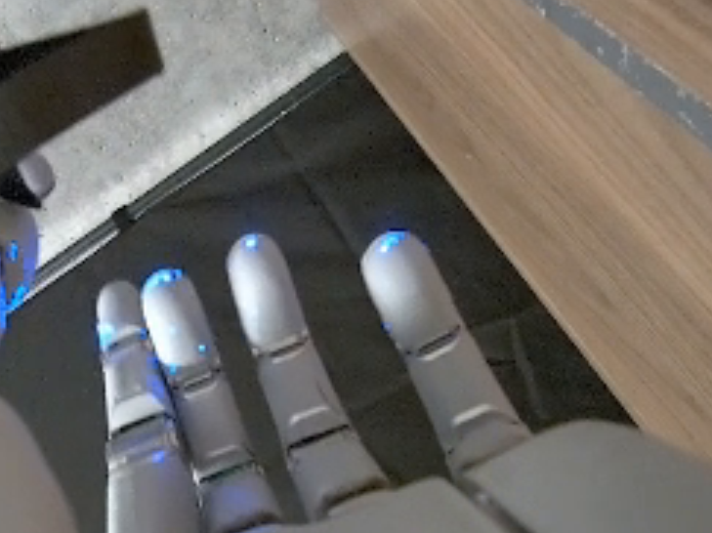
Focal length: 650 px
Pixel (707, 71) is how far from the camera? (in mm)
314 millimeters.

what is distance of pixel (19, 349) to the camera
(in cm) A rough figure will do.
76 centimeters.

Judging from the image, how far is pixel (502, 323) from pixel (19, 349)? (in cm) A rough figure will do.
56 centimeters.

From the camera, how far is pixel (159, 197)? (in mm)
835 millimeters.

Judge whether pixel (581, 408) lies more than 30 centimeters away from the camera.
Yes.

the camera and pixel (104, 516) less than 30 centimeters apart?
No.

